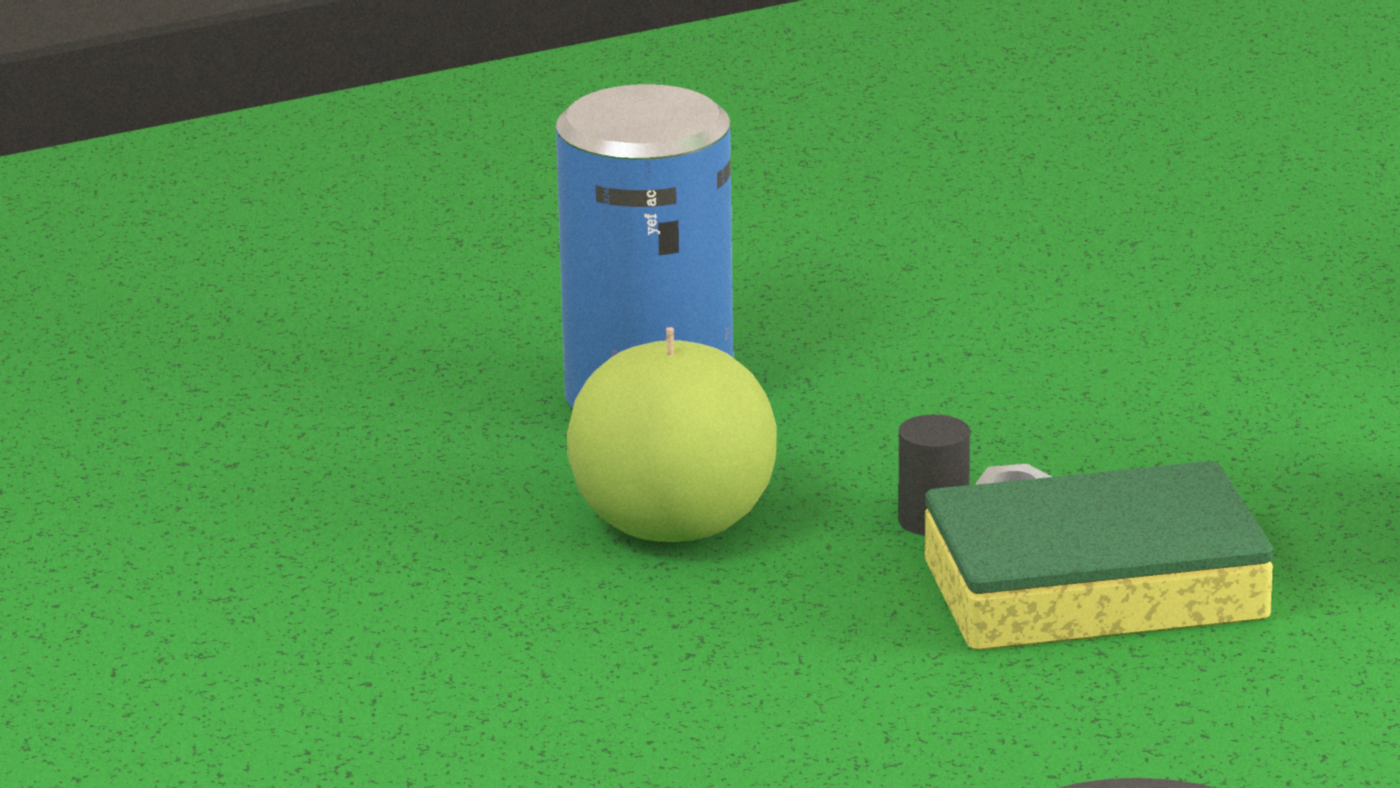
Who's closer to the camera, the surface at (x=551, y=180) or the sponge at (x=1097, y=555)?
the sponge at (x=1097, y=555)
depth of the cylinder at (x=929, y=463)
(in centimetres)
roughly 164 centimetres
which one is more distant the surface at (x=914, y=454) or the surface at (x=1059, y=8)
the surface at (x=1059, y=8)
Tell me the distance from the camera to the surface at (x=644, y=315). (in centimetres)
roughly 171 centimetres
